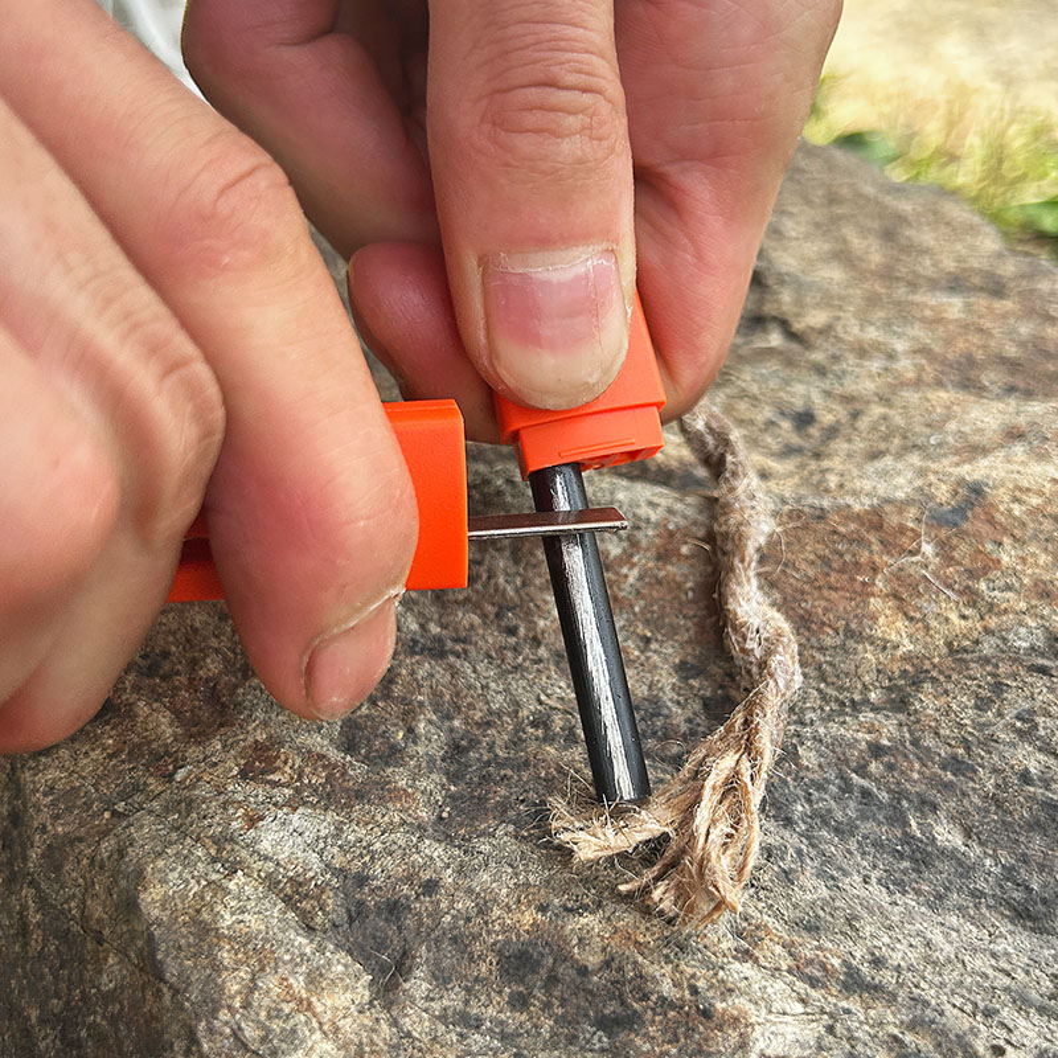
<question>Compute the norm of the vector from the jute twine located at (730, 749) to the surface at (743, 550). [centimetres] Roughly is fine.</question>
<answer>3 centimetres</answer>
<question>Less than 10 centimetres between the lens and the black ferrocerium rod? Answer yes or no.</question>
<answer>No</answer>
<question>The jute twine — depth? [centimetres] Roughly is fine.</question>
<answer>19 centimetres</answer>
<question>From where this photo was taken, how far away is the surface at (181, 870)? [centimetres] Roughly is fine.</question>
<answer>18 centimetres</answer>
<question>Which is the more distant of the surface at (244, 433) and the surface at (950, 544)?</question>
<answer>The surface at (950, 544)</answer>
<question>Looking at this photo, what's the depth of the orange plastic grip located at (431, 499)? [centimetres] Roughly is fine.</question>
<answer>18 centimetres</answer>
